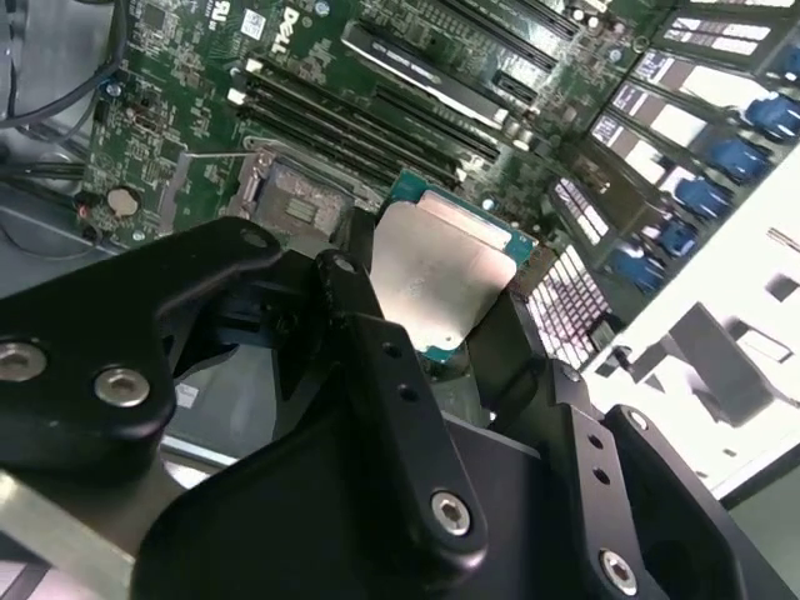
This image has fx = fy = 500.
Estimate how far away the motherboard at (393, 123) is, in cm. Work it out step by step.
Actual span ≈ 32.1 cm
Endpoints: (95, 123), (591, 123)
Span in the image = 591 - 95 = 496 px
Distance from the camera = focal length · actual span / span in the image = 500 · 32.1 / 496 = 32.4 cm
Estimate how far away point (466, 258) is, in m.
0.140
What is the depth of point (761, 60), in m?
0.200
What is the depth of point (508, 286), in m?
0.146
